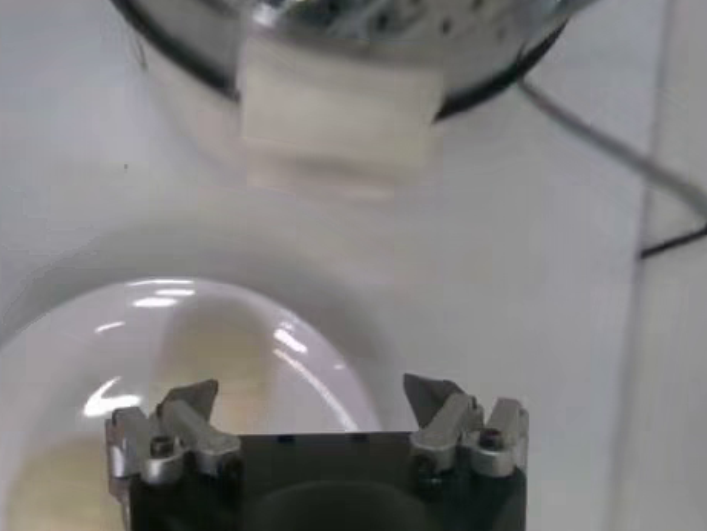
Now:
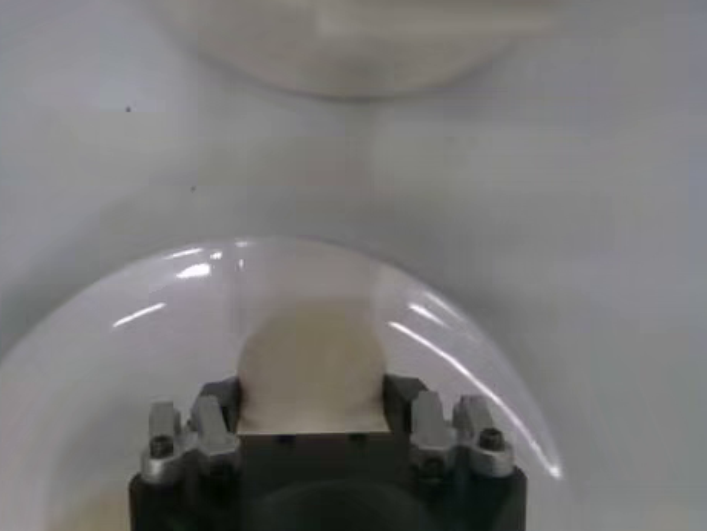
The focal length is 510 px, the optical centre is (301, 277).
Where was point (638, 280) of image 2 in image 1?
[485, 351]
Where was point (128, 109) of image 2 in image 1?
[123, 166]
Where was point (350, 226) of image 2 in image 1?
[277, 280]
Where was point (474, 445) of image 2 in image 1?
on the gripper
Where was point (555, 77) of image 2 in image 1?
[451, 190]
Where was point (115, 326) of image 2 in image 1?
[97, 331]
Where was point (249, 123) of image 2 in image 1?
[214, 191]
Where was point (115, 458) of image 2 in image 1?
[75, 427]
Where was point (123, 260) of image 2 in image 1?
[103, 281]
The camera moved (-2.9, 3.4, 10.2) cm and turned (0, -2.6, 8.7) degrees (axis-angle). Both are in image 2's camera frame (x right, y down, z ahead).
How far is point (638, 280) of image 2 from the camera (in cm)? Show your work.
In image 1: (485, 351)
Lens distortion: small
Without the rotation = (485, 351) rotated by (0, 2.6, -8.7) degrees = (521, 321)
Shift in x = 521 - 638 = -117 px
Pixels from centre = 521 - 301 = 220 px
Depth = (focal length * move right - pixels from centre * move ahead) / shift = (510 * (-2.9) - 220 * 10.2) / (-117) = (-1479 - 2244) / (-117) = -3723 / (-117) = 31.8 cm
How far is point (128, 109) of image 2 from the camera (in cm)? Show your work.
In image 1: (123, 166)
Lens distortion: small
Without the rotation = (123, 166) rotated by (0, 2.6, -8.7) degrees = (134, 194)
Shift in y = 194 - 109 = 85 px
Pixels from centre = 194 - 277 = -83 px
Depth = (focal length * move down - pixels from centre * move ahead) / shift = (510 * 3.4 - (-83) * 10.2) / 85 = (1734 - (-846.6)) / 85 = 2580.6 / 85 = 30.4 cm
